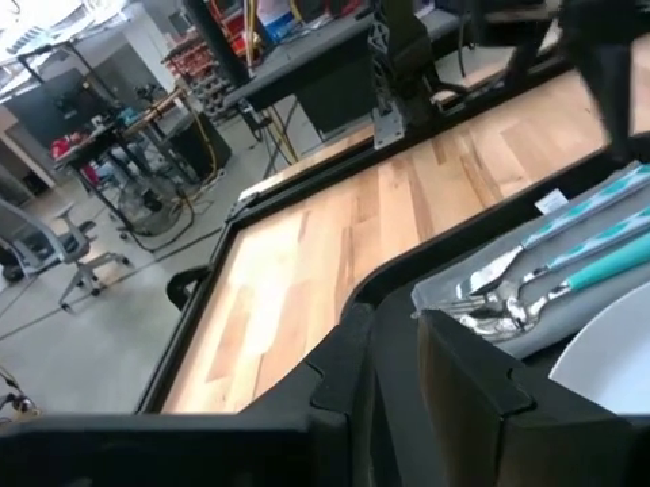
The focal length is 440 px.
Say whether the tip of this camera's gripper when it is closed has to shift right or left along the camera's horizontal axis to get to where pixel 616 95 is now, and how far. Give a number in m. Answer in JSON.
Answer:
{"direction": "right", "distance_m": 0.134}

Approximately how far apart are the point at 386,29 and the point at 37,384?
338.4 centimetres

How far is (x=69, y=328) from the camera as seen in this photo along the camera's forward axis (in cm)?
352.2

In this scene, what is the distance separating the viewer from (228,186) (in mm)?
4153

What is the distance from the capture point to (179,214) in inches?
156.70

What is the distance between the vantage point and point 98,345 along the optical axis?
3.02m

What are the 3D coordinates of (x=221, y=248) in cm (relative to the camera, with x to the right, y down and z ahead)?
(-17.0, 0.8, 73.8)

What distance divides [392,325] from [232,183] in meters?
3.91

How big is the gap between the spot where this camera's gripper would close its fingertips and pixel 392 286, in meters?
0.34

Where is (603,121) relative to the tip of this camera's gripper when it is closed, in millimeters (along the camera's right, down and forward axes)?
(138, -89, 125)

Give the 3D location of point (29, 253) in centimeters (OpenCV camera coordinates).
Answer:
(-234.4, 8.1, 362.7)

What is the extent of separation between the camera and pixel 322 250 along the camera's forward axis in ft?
1.91

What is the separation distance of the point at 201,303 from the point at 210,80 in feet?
15.24

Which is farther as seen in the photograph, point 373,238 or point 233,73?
point 233,73

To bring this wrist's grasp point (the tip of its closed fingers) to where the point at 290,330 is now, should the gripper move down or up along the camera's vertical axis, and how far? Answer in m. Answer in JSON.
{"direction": "down", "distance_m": 0.076}

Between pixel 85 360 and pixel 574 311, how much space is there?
3.23 metres

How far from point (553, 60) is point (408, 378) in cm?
52.0

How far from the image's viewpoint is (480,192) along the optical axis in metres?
0.49

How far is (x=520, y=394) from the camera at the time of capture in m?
0.06

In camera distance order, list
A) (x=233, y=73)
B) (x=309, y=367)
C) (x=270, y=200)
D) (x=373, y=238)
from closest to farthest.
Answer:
1. (x=309, y=367)
2. (x=373, y=238)
3. (x=270, y=200)
4. (x=233, y=73)

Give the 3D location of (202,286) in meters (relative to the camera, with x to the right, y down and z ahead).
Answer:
(-0.179, 0.063, 0.660)

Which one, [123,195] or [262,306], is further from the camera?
[123,195]

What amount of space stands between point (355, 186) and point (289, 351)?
311 mm

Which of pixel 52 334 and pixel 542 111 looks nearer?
pixel 542 111

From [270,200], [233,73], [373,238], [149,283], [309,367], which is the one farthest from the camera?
[149,283]

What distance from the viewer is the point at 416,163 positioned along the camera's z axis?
0.63m

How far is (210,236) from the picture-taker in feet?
11.26
